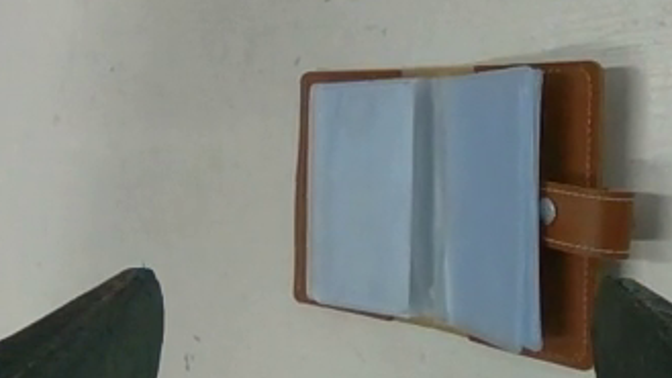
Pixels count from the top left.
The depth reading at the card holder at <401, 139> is 0.355 metres.
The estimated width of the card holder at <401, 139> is 0.099 metres.
